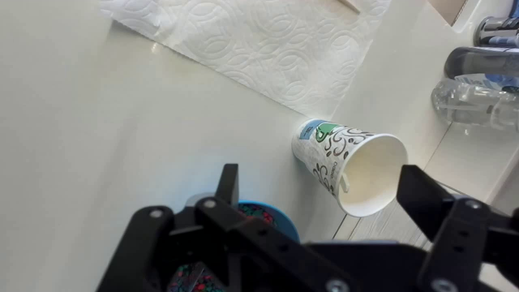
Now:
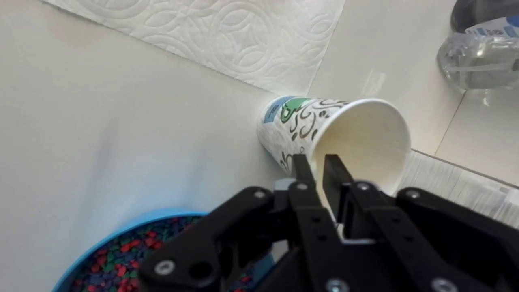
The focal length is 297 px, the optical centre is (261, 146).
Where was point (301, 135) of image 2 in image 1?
[335, 154]
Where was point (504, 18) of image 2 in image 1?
[483, 74]
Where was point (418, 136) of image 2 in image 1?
[411, 155]
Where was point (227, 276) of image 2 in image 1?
on the gripper
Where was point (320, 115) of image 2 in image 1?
[349, 141]
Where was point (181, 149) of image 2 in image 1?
[236, 153]
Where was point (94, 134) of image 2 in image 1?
[180, 138]
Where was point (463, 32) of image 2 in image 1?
[453, 78]
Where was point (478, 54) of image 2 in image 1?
[463, 97]
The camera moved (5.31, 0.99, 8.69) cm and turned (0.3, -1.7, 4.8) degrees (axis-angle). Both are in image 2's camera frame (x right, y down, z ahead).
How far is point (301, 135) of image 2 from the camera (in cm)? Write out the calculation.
Match in image 1: (335, 154)
Lens distortion: small
Corrected for the turn = (335, 154) rotated by (-0.3, 1.7, -4.8) degrees = (345, 149)
Shift in x = 345 - 301 = 44 px
Pixels from centre = 345 - 261 = 84 px
Depth = (focal length * move right - pixels from centre * move ahead) / shift = (297 * 5.31 - 84 * 8.69) / 44 = (1577.07 - 729.96) / 44 = 847.11 / 44 = 19.3 cm
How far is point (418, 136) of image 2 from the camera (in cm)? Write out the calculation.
Match in image 1: (411, 155)
Lens distortion: small
Corrected for the turn = (411, 155) rotated by (-0.3, 1.7, -4.8) degrees = (423, 144)
Shift in y = 144 - 136 = 8 px, too small to triangulate
Estimated depth ≈ 37.5 cm
